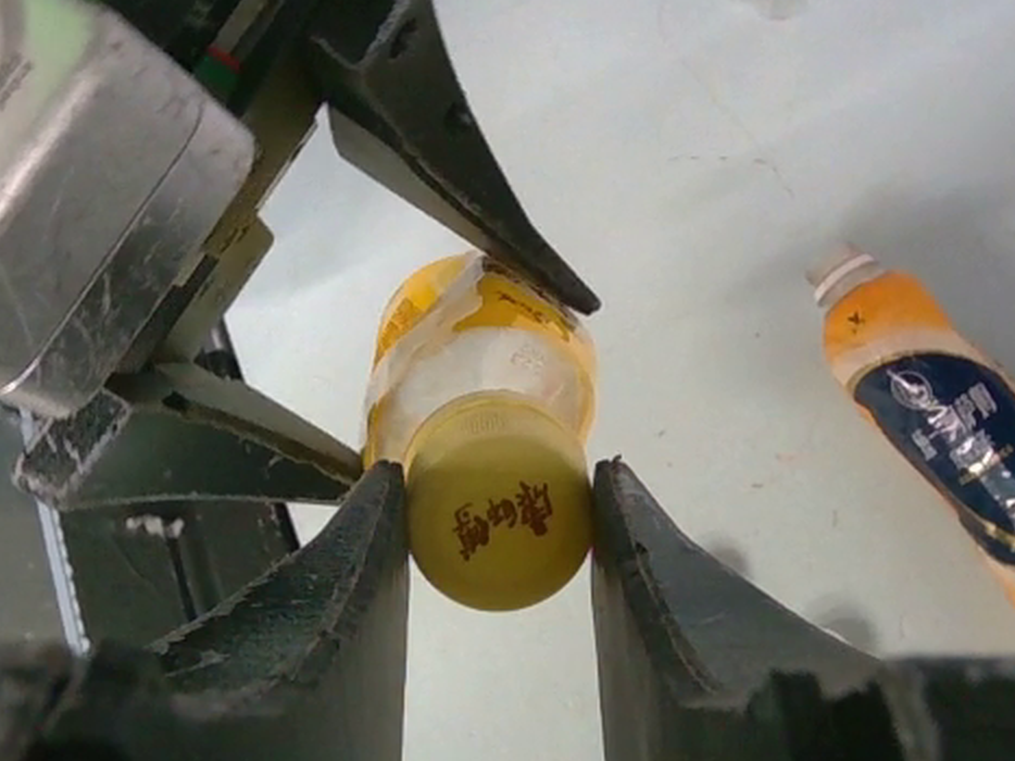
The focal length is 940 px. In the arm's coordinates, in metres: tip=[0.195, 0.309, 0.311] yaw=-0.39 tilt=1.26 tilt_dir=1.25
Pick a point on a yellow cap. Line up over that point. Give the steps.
Yellow cap: at (500, 535)
Spot straight below the gripper: (502, 478)
Offset right in the picture: about 0.003 m
Offset up in the picture: about -0.013 m
Picture right, in the arm's axes = (cos(yaw), sin(yaw)) = (cos(-0.39), sin(-0.39)) = (0.925, -0.380)
Picture up, in the arm's axes = (-sin(yaw), cos(yaw)) = (0.380, 0.925)
Move = offset right * picture right + offset up * picture up = 0.003 * (0.925, -0.380) + (-0.013) * (0.380, 0.925) = (-0.002, -0.013) m
New position = tip + move = (0.195, 0.309) + (-0.002, -0.013) = (0.193, 0.296) m
Length of the move = sqrt((-0.002)^2 + (-0.013)^2) = 0.013 m
Lined up already (within 0.02 m)? 0.013 < 0.02, so yes
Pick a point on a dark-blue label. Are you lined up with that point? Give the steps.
Dark-blue label: at (979, 464)
Spot straight below the gripper: (502, 478)
Offset right in the picture: about 0.134 m
Offset up in the picture: about 0.061 m
Picture right, in the arm's axes = (cos(yaw), sin(yaw)) = (cos(-0.39), sin(-0.39)) = (0.925, -0.380)
Picture up, in the arm's axes = (-sin(yaw), cos(yaw)) = (0.380, 0.925)
Move = offset right * picture right + offset up * picture up = 0.134 * (0.925, -0.380) + 0.061 * (0.380, 0.925) = (0.147, 0.006) m
New position = tip + move = (0.195, 0.309) + (0.147, 0.006) = (0.342, 0.315) m
Length of the move = sqrt(0.147^2 + 0.006^2) = 0.147 m
Lined up (within 0.02 m)? 0.147 >= 0.02, so no
